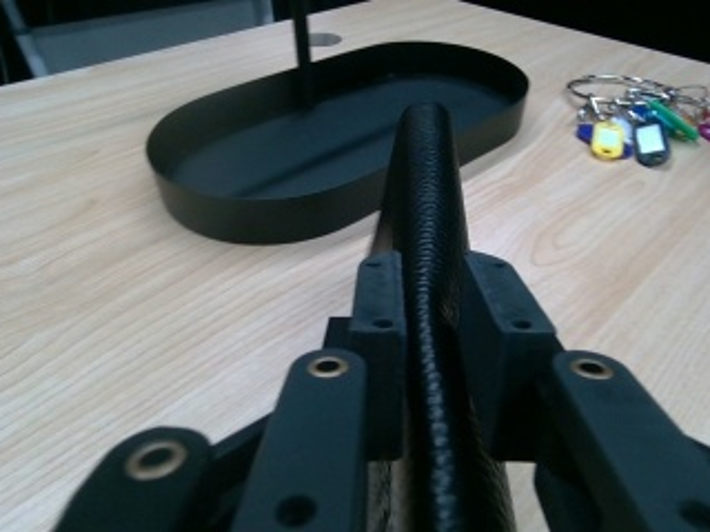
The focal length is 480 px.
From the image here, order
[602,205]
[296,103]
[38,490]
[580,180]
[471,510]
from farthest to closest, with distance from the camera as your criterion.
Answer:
[296,103] > [580,180] > [602,205] > [38,490] > [471,510]

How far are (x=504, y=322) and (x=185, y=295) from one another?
20.0 centimetres

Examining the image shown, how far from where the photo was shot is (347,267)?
0.26 metres

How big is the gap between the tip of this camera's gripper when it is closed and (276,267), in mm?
157

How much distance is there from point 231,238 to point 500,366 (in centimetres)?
21.9

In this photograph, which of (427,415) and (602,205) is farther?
(602,205)

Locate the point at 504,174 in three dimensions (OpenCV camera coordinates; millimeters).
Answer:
(103, -63, 323)

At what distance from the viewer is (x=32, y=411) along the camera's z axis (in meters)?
0.20

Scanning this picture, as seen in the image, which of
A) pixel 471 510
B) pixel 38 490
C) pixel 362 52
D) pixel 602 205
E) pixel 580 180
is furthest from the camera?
pixel 362 52

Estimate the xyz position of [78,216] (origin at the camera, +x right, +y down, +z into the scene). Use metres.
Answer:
(-0.164, -0.030, 0.296)

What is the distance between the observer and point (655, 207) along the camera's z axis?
0.955ft

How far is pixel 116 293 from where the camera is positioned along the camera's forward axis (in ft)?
0.81

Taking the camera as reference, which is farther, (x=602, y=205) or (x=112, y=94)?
(x=112, y=94)

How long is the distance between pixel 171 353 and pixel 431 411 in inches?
6.37

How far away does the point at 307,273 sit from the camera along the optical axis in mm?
254

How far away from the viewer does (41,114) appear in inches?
15.86

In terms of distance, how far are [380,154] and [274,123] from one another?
0.10m

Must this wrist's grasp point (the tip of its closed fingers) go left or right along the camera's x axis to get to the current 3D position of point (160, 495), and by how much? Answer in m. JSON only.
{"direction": "left", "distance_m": 0.037}

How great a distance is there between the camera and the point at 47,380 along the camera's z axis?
0.685ft

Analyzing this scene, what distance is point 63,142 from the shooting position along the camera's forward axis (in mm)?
364

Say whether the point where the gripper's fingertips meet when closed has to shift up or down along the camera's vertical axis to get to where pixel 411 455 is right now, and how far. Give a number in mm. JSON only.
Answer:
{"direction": "down", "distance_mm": 25}

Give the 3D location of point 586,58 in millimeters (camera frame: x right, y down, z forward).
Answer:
(245, -219, 492)

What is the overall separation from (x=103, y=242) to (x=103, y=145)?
4.78 inches

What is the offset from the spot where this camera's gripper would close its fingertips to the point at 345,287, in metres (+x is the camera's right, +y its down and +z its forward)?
(-0.021, 0.003, 0.133)

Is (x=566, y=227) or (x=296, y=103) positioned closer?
(x=566, y=227)

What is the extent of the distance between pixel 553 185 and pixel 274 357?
21.6 centimetres

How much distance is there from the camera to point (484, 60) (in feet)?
1.35
